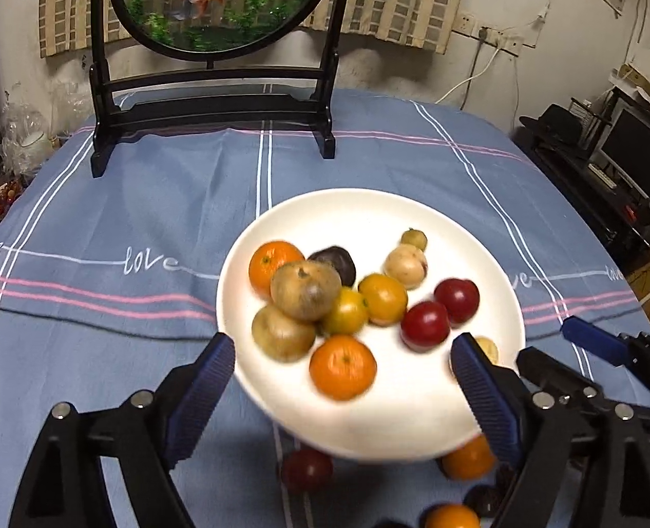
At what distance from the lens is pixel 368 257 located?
296mm

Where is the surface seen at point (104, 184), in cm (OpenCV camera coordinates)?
(-28.6, -9.7, 32.5)

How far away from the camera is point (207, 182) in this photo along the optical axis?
338mm

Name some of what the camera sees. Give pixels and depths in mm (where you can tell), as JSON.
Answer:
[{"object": "monitor", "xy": [638, 150]}, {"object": "white plate", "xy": [341, 217], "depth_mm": 312}, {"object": "orange", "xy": [342, 378], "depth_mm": 189}]

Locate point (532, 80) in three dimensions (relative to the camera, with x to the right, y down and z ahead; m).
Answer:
(0.885, -0.787, 0.969)

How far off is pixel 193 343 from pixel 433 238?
246 mm

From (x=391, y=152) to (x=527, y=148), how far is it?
1085 mm

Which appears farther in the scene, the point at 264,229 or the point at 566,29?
the point at 566,29

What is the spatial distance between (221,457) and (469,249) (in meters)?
0.286

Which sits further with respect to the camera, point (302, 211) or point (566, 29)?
point (566, 29)

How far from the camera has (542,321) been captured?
275 millimetres

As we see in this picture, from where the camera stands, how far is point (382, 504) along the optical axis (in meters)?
0.162

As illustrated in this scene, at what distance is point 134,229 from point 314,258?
0.189 meters

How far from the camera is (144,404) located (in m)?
0.071

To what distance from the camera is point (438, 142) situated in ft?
1.570

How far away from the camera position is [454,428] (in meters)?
0.184

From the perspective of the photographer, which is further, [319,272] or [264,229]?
[264,229]

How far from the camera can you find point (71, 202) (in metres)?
0.293
